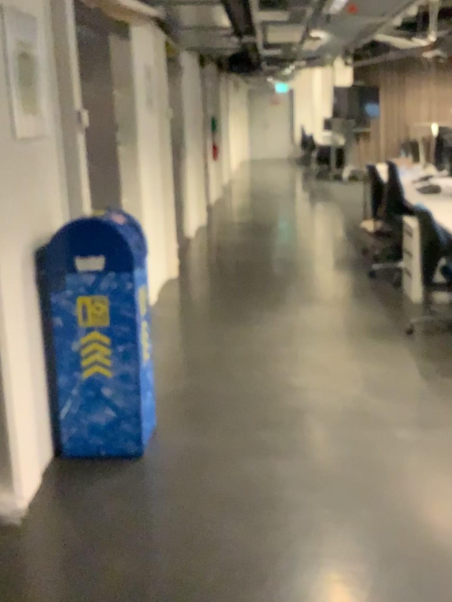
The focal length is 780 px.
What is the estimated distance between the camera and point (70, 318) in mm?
3425

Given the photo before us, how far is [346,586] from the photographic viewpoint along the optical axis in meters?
2.52

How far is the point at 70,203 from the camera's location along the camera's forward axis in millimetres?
3893

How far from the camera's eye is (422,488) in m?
3.12

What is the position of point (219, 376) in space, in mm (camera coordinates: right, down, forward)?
(-37, 434, 4525)

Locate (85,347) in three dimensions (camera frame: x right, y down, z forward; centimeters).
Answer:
(-61, 20, 344)

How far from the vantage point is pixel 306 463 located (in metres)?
3.39

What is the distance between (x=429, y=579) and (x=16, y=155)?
217 cm

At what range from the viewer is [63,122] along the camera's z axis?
3.78 m

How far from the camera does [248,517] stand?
2973 mm

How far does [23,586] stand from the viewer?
2622mm

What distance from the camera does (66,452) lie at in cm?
356

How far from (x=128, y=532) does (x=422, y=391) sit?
1922mm

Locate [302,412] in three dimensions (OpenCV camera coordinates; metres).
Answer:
(0.39, 0.56, 3.95)
